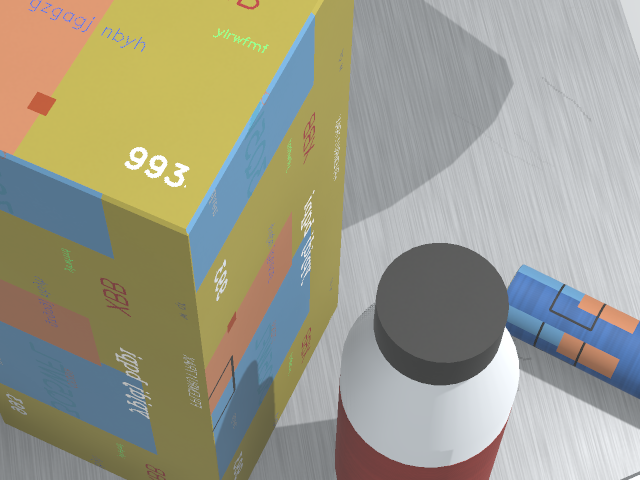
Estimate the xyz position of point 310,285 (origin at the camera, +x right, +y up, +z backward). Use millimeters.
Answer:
(-3, -12, -437)

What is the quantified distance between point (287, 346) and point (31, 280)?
0.100 m

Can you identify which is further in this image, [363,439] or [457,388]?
[363,439]

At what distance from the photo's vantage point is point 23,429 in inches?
18.47

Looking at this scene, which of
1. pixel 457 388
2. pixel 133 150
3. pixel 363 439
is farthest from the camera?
pixel 363 439

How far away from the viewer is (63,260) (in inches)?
13.43

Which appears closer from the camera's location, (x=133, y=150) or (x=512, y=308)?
(x=133, y=150)

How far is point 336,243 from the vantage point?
17.66 inches

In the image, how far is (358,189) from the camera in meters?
0.512

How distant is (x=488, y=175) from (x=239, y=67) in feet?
0.685

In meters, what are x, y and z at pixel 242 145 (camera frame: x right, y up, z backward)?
(-0.015, 0.018, -0.313)

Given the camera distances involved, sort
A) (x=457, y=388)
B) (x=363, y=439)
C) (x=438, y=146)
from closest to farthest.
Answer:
(x=457, y=388) → (x=363, y=439) → (x=438, y=146)

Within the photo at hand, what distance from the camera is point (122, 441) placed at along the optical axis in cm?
43.4

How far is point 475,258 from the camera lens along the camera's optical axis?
36.6cm

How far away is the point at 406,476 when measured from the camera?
401 millimetres

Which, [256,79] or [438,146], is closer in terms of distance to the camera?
[256,79]

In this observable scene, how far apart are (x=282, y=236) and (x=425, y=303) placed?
1.61 inches

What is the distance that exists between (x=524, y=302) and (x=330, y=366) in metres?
0.062

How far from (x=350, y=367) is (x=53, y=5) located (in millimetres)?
117

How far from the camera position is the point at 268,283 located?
0.386 metres

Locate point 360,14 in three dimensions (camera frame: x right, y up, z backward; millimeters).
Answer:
(14, 77, -544)

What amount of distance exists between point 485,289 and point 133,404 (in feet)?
0.323

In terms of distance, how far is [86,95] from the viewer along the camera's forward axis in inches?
12.41
